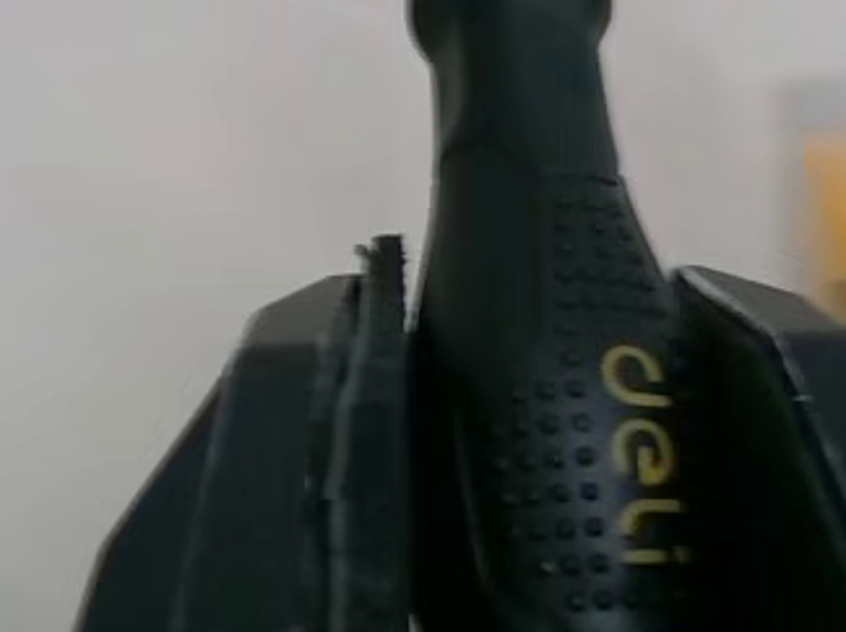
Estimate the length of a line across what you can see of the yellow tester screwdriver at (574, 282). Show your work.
Physical size ≈ 2.0 cm
Edges: (421, 299), (661, 273)
Size in pixels = √((661 − 421)² + (299 − 273)²) = 241 px
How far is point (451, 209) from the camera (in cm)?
8.9
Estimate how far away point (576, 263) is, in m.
0.081
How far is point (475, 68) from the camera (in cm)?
9.6
